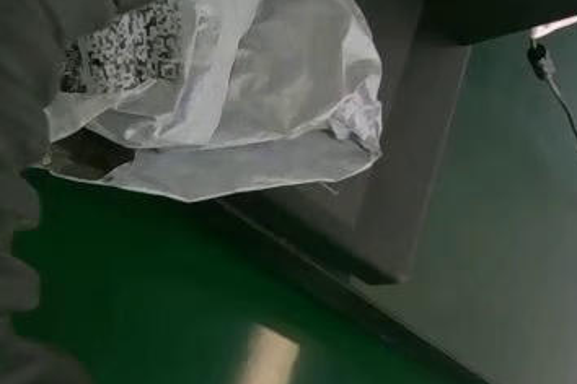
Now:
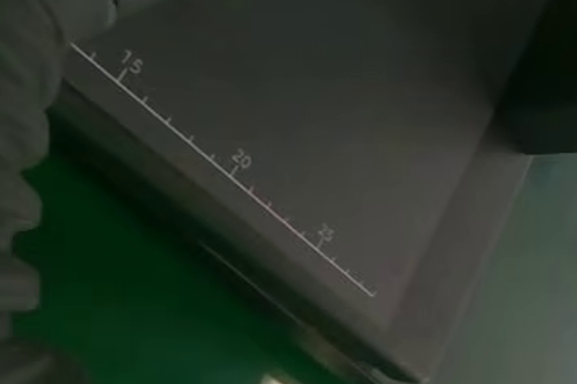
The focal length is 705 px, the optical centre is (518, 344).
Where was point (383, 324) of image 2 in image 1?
[352, 222]
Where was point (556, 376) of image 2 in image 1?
[528, 277]
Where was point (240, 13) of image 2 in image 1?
out of view
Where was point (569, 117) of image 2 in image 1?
out of view
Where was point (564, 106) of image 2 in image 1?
out of view
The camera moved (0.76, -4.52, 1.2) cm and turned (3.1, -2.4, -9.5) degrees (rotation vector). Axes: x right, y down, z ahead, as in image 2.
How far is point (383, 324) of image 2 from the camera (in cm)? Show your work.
Same point in image 1: (352, 222)
Lens distortion: small
Corrected for the turn = (352, 222) rotated by (-3.1, 2.4, 9.5) degrees = (403, 239)
Disparity in y = 239 - 324 = -85 px
Pixels from centre = 239 - 344 = -105 px
Depth = (focal length * move down - pixels from centre * move ahead) / disparity = (705 * (-4.52) - (-105) * 1.2) / (-85) = (-3186.6 - (-126)) / (-85) = -3060.6 / (-85) = 36.0 cm
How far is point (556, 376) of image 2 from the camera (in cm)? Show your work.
Same point in image 1: (528, 277)
Lens distortion: small
Corrected for the turn = (528, 277) rotated by (-3.1, 2.4, 9.5) degrees = (565, 320)
Disparity in y = 320 - 376 = -56 px
Pixels from centre = 320 - 344 = -24 px
Depth = (focal length * move down - pixels from centre * move ahead) / disparity = (705 * (-4.52) - (-24) * 1.2) / (-56) = (-3186.6 - (-28.8)) / (-56) = -3157.8 / (-56) = 56.4 cm
